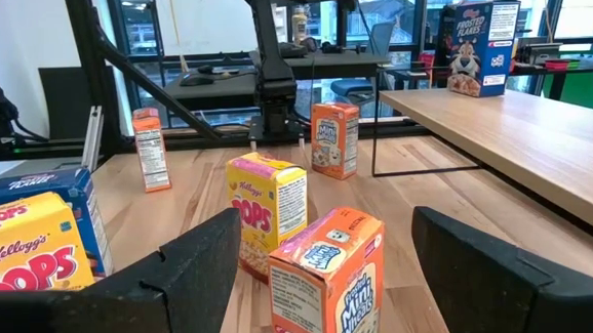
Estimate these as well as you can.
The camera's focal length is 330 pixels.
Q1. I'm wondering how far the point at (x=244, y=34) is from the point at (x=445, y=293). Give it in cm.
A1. About 358.9 cm

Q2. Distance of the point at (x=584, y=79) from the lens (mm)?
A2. About 2713 mm

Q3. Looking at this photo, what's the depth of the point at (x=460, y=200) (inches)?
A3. About 19.4 in

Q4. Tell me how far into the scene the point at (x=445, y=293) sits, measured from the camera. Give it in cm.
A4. About 8.6 cm

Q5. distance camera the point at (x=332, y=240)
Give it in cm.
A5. About 20.0 cm

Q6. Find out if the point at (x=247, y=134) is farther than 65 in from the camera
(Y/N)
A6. N

